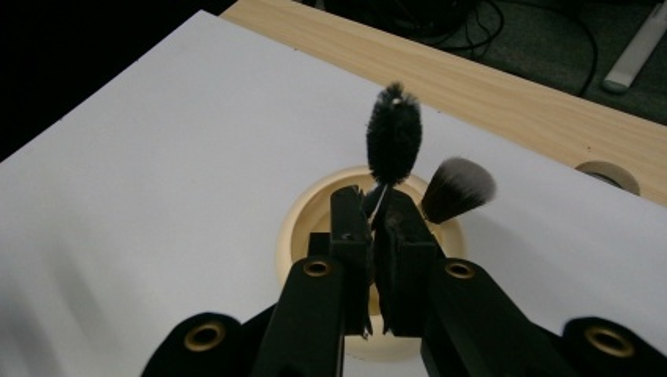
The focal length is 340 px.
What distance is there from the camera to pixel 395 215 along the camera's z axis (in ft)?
0.295

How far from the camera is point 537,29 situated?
126.0 cm

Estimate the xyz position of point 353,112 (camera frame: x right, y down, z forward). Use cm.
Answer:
(2.1, -7.7, 34.2)

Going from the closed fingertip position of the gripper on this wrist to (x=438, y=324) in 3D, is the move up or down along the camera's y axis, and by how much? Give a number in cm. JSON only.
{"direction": "down", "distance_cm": 1.8}

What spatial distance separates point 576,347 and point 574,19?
160.3 centimetres

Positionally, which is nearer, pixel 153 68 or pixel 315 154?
pixel 315 154

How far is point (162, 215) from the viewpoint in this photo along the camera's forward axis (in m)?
0.330

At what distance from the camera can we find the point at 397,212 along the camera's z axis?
0.302 ft

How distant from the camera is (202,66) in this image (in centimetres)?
43.5

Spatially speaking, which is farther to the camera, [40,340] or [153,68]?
[153,68]

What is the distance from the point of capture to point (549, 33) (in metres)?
1.237

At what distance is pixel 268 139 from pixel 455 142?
182mm

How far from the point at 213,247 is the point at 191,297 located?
4.5cm

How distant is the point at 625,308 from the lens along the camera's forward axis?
0.709ft

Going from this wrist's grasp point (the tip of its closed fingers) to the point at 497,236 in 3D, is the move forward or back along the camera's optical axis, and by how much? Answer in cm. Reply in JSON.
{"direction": "forward", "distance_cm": 14.3}

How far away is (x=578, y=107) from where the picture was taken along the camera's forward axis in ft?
1.059

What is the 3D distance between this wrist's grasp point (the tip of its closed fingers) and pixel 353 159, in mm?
205

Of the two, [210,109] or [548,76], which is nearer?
[210,109]

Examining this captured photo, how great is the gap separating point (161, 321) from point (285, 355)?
0.275 metres

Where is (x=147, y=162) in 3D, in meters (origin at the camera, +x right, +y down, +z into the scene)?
(-0.202, -0.030, 0.371)

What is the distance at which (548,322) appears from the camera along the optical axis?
221 millimetres

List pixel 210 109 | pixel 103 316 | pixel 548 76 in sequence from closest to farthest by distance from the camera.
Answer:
1. pixel 103 316
2. pixel 210 109
3. pixel 548 76

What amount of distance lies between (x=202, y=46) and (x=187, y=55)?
0.075ft

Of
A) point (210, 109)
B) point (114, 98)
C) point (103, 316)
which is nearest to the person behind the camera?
point (103, 316)

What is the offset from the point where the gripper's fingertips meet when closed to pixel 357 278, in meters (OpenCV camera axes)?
(-0.003, 0.013, -0.033)

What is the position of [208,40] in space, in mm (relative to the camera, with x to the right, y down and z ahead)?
(-168, -204, 463)

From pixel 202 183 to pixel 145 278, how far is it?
0.101m
